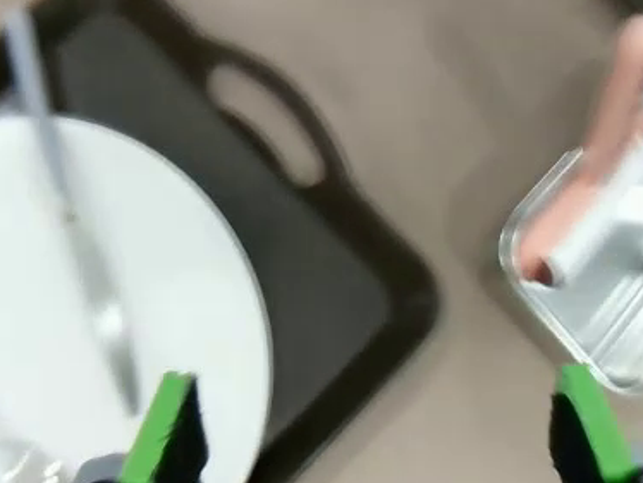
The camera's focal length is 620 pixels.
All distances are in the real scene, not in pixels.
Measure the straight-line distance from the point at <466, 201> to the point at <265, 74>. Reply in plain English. Measured in 3D, the distance from the point at <466, 201> to the point at <265, 74> is 0.143 m.
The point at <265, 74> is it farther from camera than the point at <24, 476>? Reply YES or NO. YES
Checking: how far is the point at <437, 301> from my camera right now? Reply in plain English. The point at <437, 301> has a depth from the camera of 0.330 m.
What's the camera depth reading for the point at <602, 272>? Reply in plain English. The point at <602, 272> sits 0.378 m from the camera.
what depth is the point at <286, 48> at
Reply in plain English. The camera sees the point at <286, 48> at a depth of 0.365 m.
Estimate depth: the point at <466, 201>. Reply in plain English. The depth of the point at <466, 201> is 0.371 m.
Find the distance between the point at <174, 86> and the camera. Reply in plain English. The camera sees the point at <174, 86> at a depth of 0.346 m.
